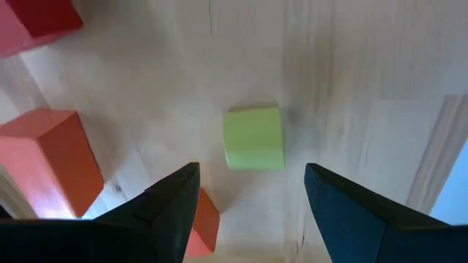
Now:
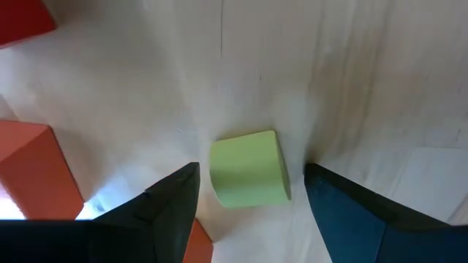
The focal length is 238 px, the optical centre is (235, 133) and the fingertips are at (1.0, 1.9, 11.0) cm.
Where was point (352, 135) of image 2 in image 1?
[325, 97]
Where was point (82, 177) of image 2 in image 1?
[103, 159]
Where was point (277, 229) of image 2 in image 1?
[276, 195]
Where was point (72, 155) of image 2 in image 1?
[95, 137]
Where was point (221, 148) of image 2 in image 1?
[231, 120]
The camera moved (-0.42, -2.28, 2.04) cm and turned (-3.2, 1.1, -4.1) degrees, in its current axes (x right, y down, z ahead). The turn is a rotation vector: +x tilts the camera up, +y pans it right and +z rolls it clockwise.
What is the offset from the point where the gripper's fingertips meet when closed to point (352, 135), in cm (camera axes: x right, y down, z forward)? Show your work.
In image 1: (325, 97)
Lens distortion: small
Without the rotation = (325, 97) rotated by (3.2, -1.1, 4.1) degrees = (323, 90)
Shift in y = 90 - 135 = -45 px
Pixels from centre = 90 - 133 = -43 px
Depth = (focal length × move down - pixels from centre × move ahead) / shift = (238 × (-2.28) - (-43) × 2.04) / (-45) = (-542.64 - (-87.72)) / (-45) = -454.92 / (-45) = 10.1 cm
Right of the camera = (x - centre x) × depth / focal length = (352 - 235) × 10.1 / 238 = 5.0 cm
Down from the camera = (y - centre y) × depth / focal length = (135 - 133) × 10.1 / 238 = 0.1 cm
From the fingertips = (right, down, depth) - fingertips = (5.0, 0.1, 10.1) - (1.0, 1.9, 11.0) = (4.0, -1.8, -0.9) cm
Would closing now pinch that exact spot? no
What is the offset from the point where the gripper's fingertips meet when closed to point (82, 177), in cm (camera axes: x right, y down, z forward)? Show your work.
In image 1: (103, 159)
Lens distortion: small
Without the rotation = (103, 159) rotated by (3.2, -1.1, 4.1) degrees = (96, 136)
Shift in y = 136 - 177 = -41 px
Pixels from centre = 136 - 133 = 3 px
Depth = (focal length × move down - pixels from centre × move ahead) / shift = (238 × (-2.28) - 3 × 2.04) / (-41) = (-542.64 - 6.12) / (-41) = -548.76 / (-41) = 13.4 cm
Right of the camera = (x - centre x) × depth / focal length = (82 - 235) × 13.4 / 238 = -8.6 cm
Down from the camera = (y - centre y) × depth / focal length = (177 - 133) × 13.4 / 238 = 2.5 cm
From the fingertips = (right, down, depth) - fingertips = (-8.6, 2.5, 13.4) - (1.0, 1.9, 11.0) = (-9.6, 0.6, 2.4) cm
Would closing now pinch that exact spot? no
